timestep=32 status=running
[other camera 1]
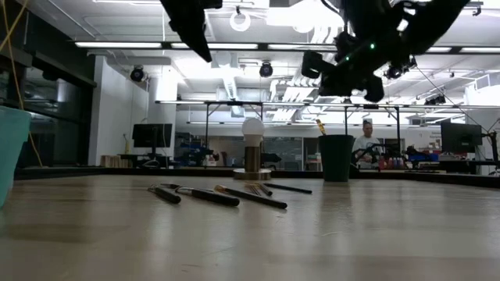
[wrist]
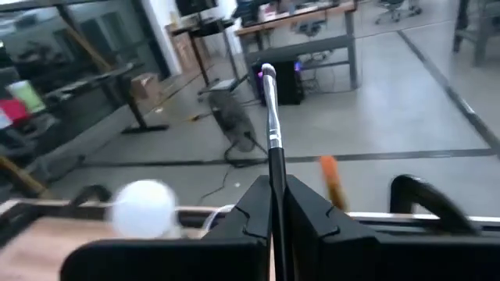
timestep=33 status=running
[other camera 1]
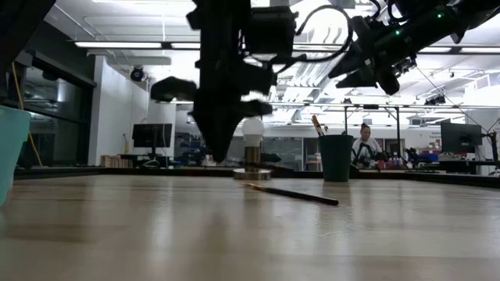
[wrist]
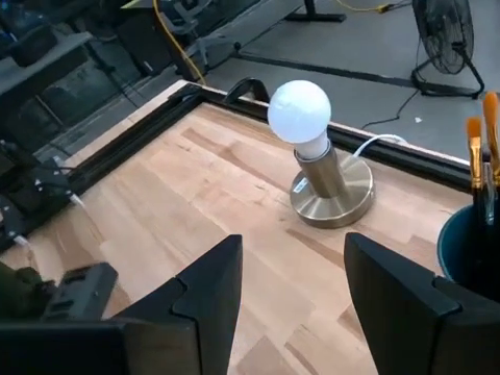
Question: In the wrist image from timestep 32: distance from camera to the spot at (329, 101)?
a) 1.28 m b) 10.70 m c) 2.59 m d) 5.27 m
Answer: c) 2.59 m

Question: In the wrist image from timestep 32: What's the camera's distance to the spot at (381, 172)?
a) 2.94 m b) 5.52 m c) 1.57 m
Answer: c) 1.57 m

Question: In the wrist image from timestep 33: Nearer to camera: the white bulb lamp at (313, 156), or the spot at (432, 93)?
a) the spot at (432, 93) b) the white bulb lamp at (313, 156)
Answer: b) the white bulb lamp at (313, 156)

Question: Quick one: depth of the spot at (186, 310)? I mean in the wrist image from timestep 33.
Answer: 0.06 m

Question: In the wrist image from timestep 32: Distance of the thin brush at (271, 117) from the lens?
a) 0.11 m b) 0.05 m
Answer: a) 0.11 m

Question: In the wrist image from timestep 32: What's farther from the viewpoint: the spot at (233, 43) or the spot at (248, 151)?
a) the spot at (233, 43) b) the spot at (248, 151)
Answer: a) the spot at (233, 43)

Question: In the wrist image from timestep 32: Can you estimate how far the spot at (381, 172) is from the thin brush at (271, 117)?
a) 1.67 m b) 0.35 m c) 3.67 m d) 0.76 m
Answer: a) 1.67 m

